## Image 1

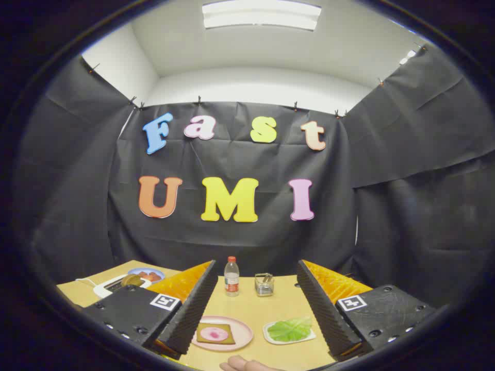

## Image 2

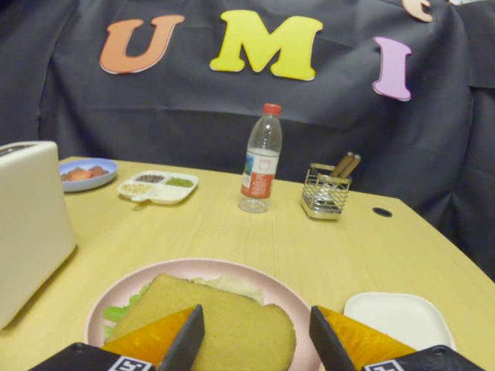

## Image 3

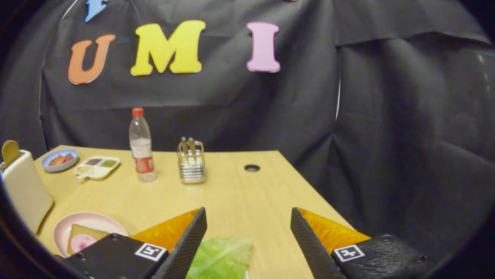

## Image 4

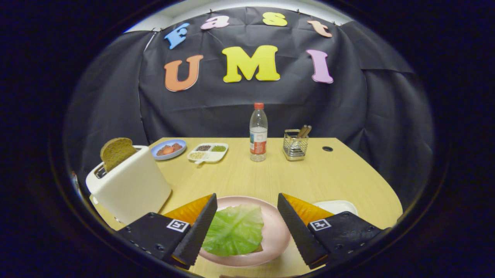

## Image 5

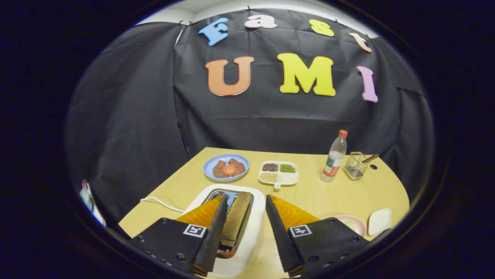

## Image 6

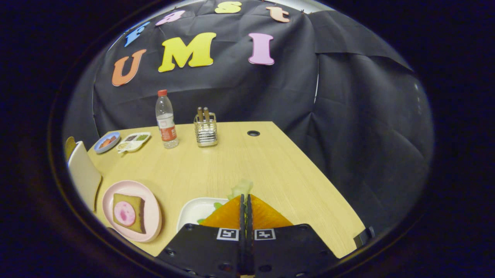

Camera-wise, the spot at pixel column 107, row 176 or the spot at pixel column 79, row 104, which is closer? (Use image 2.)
The spot at pixel column 107, row 176.

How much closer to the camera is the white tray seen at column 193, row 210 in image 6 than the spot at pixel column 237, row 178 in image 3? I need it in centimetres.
32.1cm.

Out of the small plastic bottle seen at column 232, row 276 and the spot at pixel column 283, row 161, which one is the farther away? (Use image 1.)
The spot at pixel column 283, row 161.

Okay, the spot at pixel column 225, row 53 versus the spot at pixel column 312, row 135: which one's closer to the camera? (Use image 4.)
The spot at pixel column 225, row 53.

